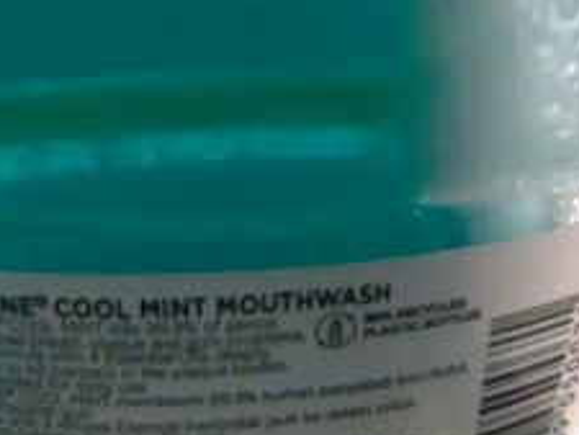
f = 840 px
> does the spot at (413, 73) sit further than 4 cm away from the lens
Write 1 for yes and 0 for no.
1
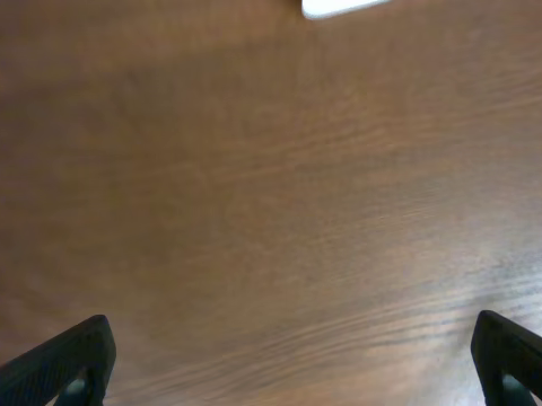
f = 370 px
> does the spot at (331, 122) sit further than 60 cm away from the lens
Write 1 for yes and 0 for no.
0
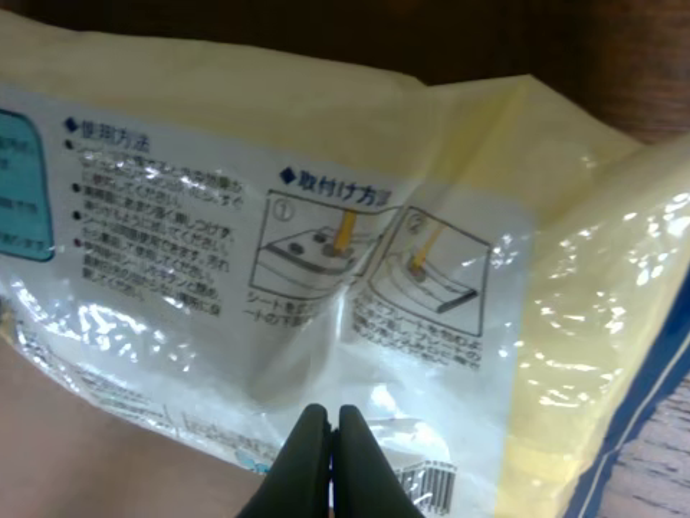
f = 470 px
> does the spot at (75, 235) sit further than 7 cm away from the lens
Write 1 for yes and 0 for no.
1
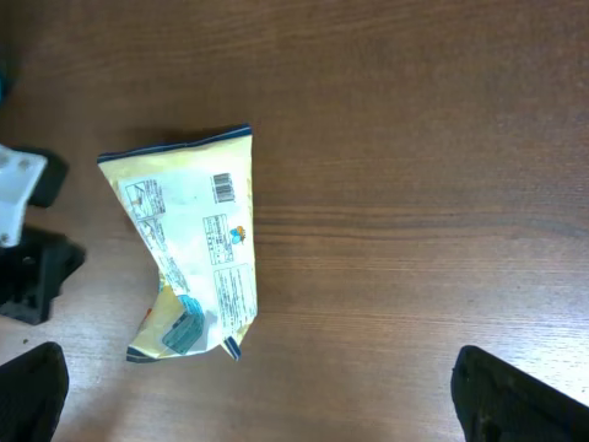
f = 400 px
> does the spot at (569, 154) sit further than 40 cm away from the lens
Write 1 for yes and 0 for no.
0
